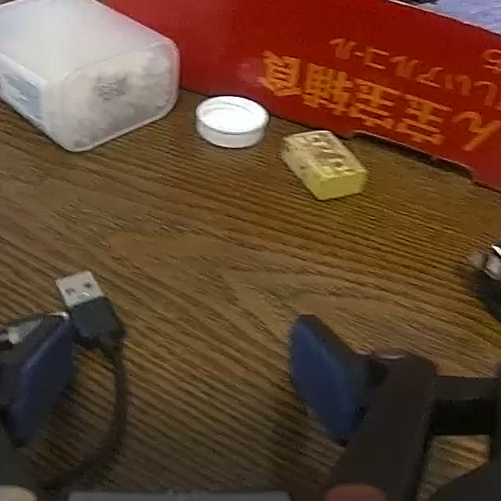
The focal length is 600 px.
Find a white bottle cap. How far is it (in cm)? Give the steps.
Position in the image: (226, 121)
Endpoints: (196, 122), (267, 122)
Apparent size = 267 - 196 = 71 px
Real size ≈ 3.1 cm
Distance = focal length * real size / apparent size = 600 * 3.1 / 71 = 26.2 cm
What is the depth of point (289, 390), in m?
0.160
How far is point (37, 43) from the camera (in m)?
0.246
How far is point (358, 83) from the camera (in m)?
0.241
